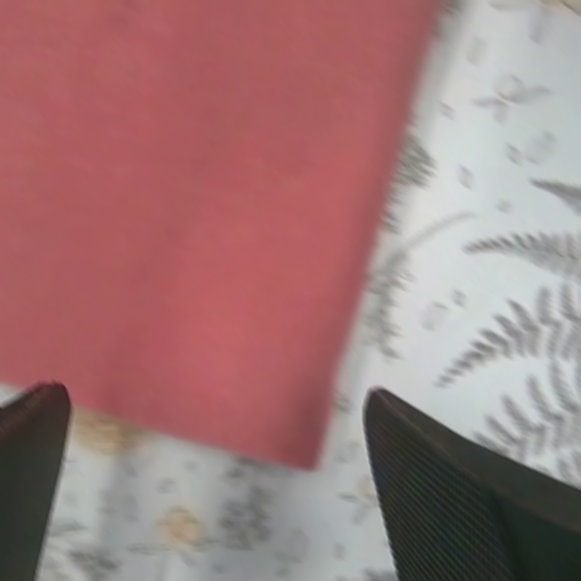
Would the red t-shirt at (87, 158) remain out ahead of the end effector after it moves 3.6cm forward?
Yes.
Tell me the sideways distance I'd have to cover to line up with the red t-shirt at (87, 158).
Left 4.1cm.
